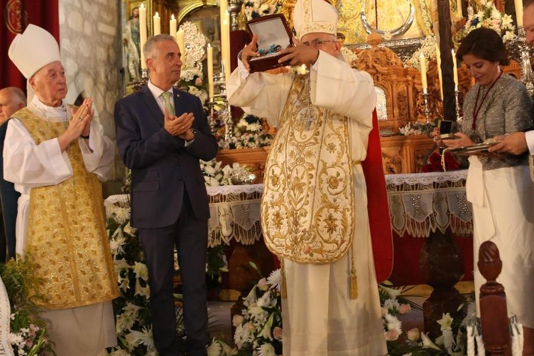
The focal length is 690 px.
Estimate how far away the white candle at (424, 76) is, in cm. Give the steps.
Opposite edges: (422, 53), (426, 94)
True size: about 28.4 cm
Size in the image = sqrt((426 - 422)^2 + (94 - 53)^2) = 41 px
Depth = focal length * true size / size in the image = 690 * 28.4 / 41 = 478.0 cm
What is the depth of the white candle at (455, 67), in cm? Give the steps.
Opposite edges: (453, 49), (457, 91)
True size: about 31.8 cm
Size in the image = sqrt((457 - 453)^2 + (91 - 49)^2) = 42 px
Depth = focal length * true size / size in the image = 690 * 31.8 / 42 = 522.4 cm
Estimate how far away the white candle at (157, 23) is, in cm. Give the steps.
Opposite edges: (157, 11), (157, 35)
True size: about 26.3 cm
Size in the image = 35 - 11 = 24 px
Depth = focal length * true size / size in the image = 690 * 26.3 / 24 = 756.1 cm
